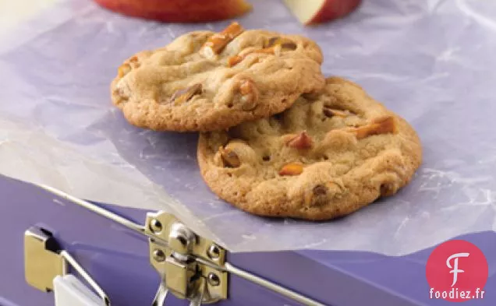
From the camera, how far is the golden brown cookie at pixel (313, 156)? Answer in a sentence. As far as I can tell, the golden brown cookie at pixel (313, 156) is 367 millimeters from the camera.
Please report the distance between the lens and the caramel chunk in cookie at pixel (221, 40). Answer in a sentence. Along the camera's viewing axis, the caramel chunk in cookie at pixel (221, 40) is 412 millimeters out.
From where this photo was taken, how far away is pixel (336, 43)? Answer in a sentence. As far as I can tell, pixel (336, 43) is 461 millimeters from the camera.
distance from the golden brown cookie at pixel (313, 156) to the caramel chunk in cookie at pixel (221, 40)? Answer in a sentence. The distance of the golden brown cookie at pixel (313, 156) from the caramel chunk in cookie at pixel (221, 40) is about 68 millimeters.
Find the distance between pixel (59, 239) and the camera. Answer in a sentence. Measured from the camera, pixel (59, 239) is 403 millimeters away.
